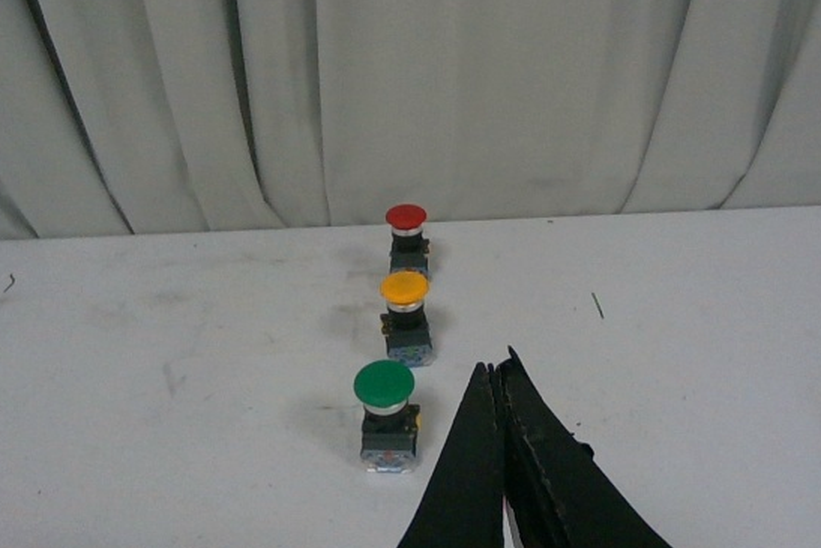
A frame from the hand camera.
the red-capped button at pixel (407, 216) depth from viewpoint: 551 mm
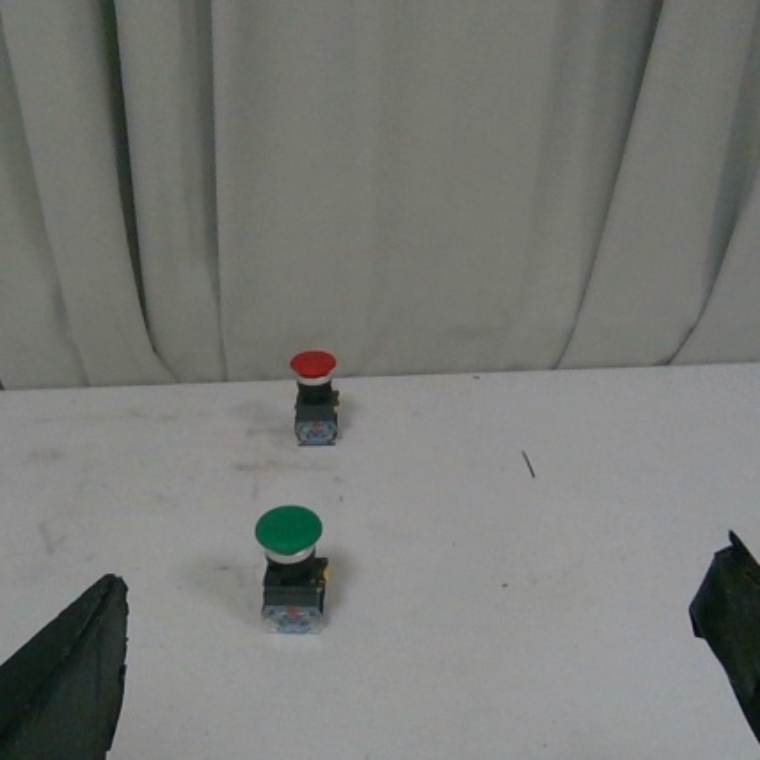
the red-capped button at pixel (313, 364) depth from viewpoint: 580 mm
